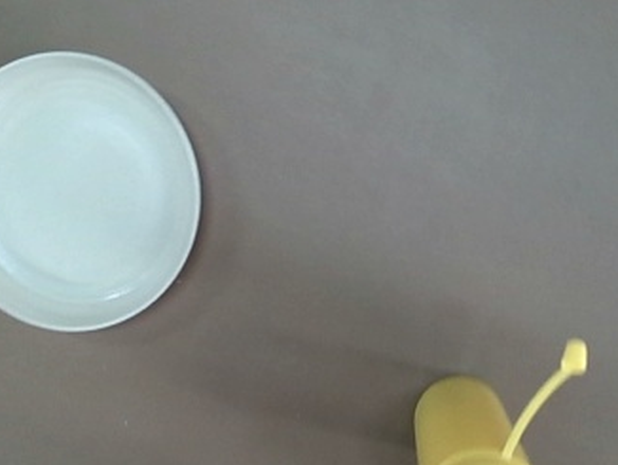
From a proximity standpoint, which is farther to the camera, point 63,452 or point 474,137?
point 63,452

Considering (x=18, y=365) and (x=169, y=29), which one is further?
(x=18, y=365)

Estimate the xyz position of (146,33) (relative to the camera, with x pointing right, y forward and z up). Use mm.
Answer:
(-116, 527, 142)

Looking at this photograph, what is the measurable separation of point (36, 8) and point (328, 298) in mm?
299

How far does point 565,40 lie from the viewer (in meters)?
0.499

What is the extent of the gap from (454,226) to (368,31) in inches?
5.77

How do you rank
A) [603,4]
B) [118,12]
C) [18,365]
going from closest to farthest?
[603,4], [118,12], [18,365]

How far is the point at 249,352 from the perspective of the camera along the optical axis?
0.541 m

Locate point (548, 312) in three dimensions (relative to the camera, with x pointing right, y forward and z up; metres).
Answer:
(0.167, 0.517, -0.056)

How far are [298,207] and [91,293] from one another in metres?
0.167

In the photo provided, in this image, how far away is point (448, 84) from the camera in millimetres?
509

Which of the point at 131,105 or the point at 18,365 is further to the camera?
the point at 18,365

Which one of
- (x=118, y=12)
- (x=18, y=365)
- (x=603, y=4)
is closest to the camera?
(x=603, y=4)

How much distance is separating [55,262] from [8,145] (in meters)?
0.093

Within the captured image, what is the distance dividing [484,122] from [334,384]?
8.41 inches

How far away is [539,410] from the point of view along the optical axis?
524mm

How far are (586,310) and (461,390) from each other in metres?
0.105

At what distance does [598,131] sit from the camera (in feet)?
1.647

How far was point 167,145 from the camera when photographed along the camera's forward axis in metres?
0.522

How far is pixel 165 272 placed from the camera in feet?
1.723

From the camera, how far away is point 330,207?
1.722 ft

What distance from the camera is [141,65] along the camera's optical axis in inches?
20.86

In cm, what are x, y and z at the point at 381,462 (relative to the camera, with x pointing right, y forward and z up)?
(5.4, 53.9, -17.1)
